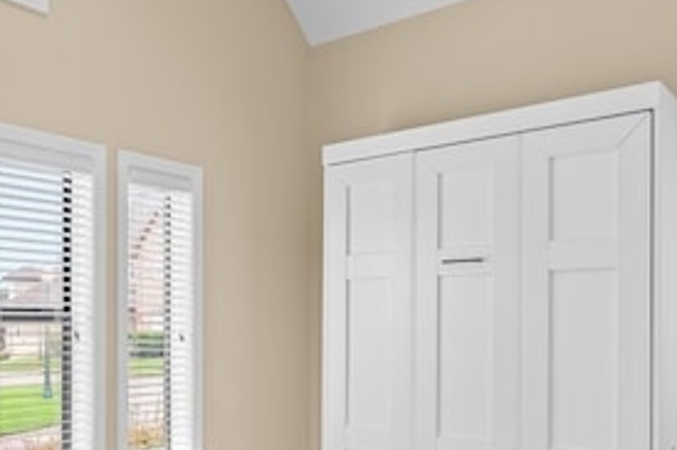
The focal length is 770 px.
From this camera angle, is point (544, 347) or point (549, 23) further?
point (549, 23)

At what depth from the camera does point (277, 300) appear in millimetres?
4649

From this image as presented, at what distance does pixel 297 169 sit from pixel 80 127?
164 centimetres

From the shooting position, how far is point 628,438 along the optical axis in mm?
3154

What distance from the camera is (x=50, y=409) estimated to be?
3.35 m

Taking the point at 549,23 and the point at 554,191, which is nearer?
the point at 554,191

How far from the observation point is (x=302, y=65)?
509 centimetres

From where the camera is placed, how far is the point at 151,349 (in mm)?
3849

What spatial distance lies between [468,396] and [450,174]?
3.49 ft

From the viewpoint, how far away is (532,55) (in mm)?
4176

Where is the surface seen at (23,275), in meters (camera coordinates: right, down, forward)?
(-1.39, 0.23, 3.30)

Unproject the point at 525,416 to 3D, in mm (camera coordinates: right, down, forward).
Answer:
(823, 862, 3420)

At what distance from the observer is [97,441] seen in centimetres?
347

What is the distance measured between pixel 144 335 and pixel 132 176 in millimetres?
791

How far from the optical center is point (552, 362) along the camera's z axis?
134 inches

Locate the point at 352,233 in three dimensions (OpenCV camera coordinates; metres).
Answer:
(0.06, 0.06, 4.15)

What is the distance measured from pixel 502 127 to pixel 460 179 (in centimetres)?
30

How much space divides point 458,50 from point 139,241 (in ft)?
6.62

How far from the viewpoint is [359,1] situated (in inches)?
186

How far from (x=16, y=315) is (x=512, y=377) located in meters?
2.22
